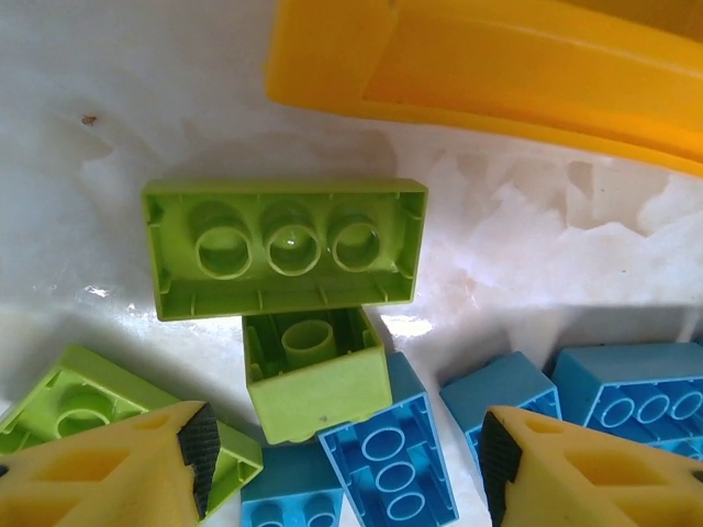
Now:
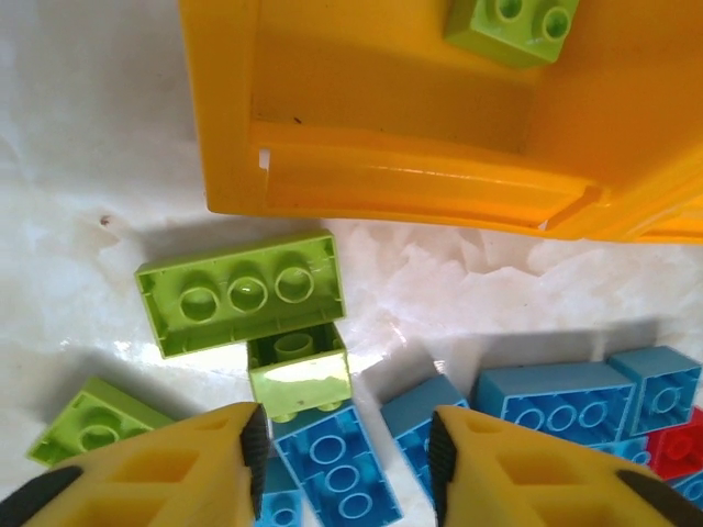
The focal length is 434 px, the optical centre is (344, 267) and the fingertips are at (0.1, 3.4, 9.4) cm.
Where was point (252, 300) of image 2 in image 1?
[296, 258]
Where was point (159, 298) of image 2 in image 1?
[166, 235]
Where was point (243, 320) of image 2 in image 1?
[277, 283]
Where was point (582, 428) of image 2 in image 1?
[670, 421]
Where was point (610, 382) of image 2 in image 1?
out of view
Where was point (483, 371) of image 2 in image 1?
[562, 350]
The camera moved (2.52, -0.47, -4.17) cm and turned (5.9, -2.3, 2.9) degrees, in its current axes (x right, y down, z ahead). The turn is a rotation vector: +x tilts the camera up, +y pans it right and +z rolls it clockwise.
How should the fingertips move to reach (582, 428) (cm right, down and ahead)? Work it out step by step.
Same point in image 1: (670, 421)
Lens distortion: small
Without the rotation = (670, 421) rotated by (-5.9, 2.3, -2.9) degrees = (722, 461)
Parallax in x = 722 − 582 = 140 px
Pixels from centre = 722 − 344 = 378 px
Depth = (focal length × move right − pixels from centre × move ahead) / parallax = (434 × 2.52 − 378 × (-4.17)) / 140 = (1093.68 − (-1576.26)) / 140 = 2669.94 / 140 = 19.1 cm
Right of the camera ≈ 10.6 cm
Down from the camera ≈ 7.2 cm
Offset = (right, down, depth) − fingertips = (10.6, 7.2, 19.1) − (0.1, 3.4, 9.4) = (10.5, 3.8, 9.7) cm
If I closed now, would that point be between the fingertips? no
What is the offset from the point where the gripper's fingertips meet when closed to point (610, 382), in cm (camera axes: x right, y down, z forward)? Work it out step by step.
Same point in image 1: out of view, so can't triangulate
Estimated depth ≈ 18.2 cm
Right of the camera ≈ 11.3 cm
Down from the camera ≈ 4.9 cm
Offset = (right, down, depth) − fingertips = (11.3, 4.9, 18.2) − (0.1, 3.4, 9.4) = (11.2, 1.5, 8.8) cm
If I closed now, would that point be between the fingertips? no
